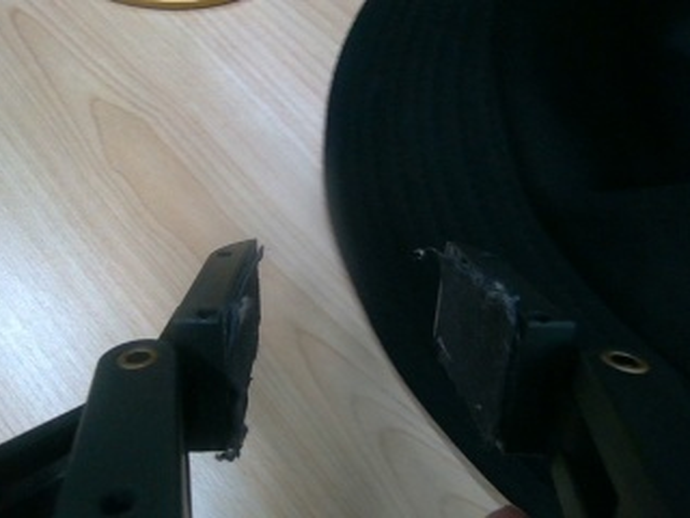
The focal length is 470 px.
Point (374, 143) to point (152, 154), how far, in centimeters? Roughly 9.1 centimeters.
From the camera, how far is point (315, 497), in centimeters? Close to 15.7 centimeters.
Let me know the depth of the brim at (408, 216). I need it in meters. Estimated at 0.186 meters.
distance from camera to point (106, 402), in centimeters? Estimated at 5.8 centimeters.
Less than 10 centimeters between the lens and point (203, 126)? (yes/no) no
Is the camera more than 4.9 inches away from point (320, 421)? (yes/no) yes
